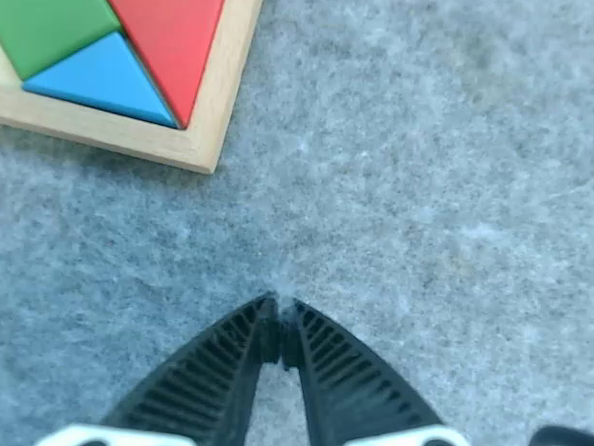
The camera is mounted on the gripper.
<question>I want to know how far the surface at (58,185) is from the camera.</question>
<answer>It's about 5.5 inches away.</answer>
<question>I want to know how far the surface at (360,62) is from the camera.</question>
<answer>It's about 5.7 inches away.</answer>
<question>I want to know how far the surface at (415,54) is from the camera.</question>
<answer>It's about 5.8 inches away.</answer>
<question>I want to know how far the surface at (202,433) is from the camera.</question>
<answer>It's about 3.1 inches away.</answer>
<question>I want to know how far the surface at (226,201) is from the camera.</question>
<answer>It's about 5.5 inches away.</answer>
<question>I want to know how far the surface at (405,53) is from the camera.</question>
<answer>It's about 5.8 inches away.</answer>
